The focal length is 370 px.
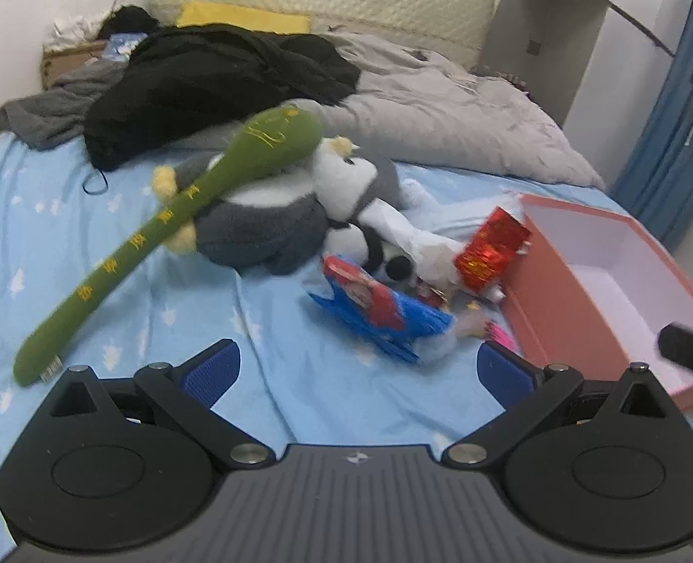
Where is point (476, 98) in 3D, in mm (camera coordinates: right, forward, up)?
(374, 933, 526)

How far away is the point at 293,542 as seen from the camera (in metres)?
0.042

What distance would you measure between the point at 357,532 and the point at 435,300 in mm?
363

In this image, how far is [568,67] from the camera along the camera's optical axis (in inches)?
59.49

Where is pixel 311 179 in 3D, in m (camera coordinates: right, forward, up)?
(-0.042, 0.433, 0.122)

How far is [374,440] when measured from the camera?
29.5cm

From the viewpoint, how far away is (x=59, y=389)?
72mm

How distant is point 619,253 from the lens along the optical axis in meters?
0.540

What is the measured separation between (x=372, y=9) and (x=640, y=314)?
1.769 metres

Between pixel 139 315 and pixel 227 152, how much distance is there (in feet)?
0.645

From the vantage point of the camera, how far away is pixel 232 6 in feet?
4.385

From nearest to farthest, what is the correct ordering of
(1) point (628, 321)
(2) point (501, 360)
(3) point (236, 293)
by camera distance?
(2) point (501, 360), (3) point (236, 293), (1) point (628, 321)

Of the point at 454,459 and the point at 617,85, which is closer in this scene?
the point at 454,459

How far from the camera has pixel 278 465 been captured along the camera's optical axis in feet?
0.195

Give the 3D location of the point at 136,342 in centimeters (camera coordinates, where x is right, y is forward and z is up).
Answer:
(-20.0, 31.0, -6.1)

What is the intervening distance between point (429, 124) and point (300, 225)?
40.5cm

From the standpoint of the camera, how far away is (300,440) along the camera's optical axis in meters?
0.275

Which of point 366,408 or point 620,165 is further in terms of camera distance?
point 620,165

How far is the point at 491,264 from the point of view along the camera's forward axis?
1.340 ft

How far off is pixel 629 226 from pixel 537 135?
1.908 ft

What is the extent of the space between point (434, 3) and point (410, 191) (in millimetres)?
1635

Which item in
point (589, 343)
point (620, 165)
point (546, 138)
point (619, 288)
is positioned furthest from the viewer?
point (620, 165)

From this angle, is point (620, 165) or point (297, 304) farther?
point (620, 165)
